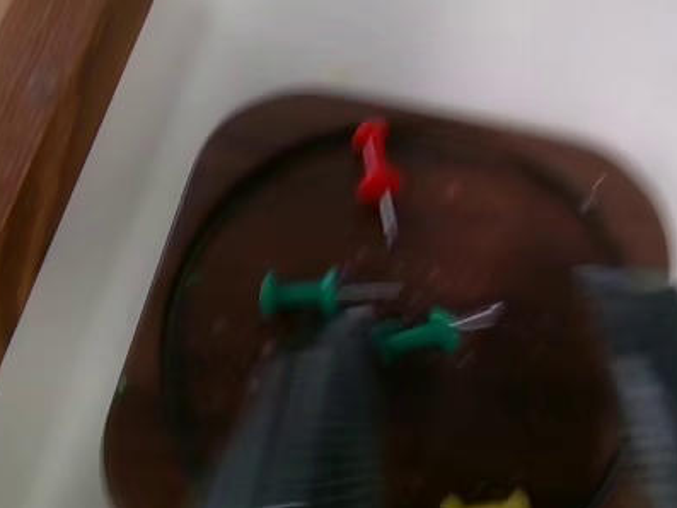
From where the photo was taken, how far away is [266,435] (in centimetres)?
7.5

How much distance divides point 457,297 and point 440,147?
3.5 cm

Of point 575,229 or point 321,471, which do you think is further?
point 575,229

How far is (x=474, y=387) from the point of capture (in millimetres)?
128

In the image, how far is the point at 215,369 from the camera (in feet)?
0.41

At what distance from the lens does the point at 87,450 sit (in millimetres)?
122

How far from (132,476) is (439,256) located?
72mm

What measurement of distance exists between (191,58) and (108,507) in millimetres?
97

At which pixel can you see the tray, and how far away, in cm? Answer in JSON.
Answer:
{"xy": [536, 203], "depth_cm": 14.4}

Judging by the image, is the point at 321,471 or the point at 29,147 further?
the point at 29,147

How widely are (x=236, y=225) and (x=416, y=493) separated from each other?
0.06 meters

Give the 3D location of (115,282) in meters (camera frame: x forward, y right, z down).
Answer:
(0.136, -0.044, 0.006)

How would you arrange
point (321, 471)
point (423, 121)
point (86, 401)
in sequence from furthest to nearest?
point (423, 121) > point (86, 401) > point (321, 471)

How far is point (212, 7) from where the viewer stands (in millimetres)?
163

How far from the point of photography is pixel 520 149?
0.490 feet

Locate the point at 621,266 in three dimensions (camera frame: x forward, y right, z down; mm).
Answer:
(138, 60, 3)

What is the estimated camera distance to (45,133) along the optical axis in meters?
0.14

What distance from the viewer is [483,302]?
0.14 metres
